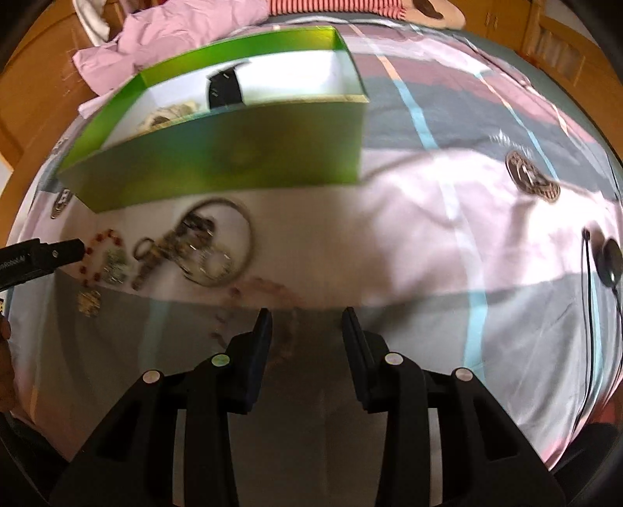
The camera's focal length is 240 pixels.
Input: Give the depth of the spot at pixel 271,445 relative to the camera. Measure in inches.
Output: The depth is 4.0 inches.
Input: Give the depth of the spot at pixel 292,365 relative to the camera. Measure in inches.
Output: The depth is 4.8 inches.
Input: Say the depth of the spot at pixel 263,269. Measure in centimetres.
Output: Close to 14.6 centimetres.
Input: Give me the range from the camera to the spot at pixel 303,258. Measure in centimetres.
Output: 14.7 centimetres.
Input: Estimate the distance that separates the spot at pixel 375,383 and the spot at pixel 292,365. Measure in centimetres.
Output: Roughly 6.1 centimetres.
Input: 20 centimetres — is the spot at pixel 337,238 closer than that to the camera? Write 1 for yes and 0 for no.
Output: 1
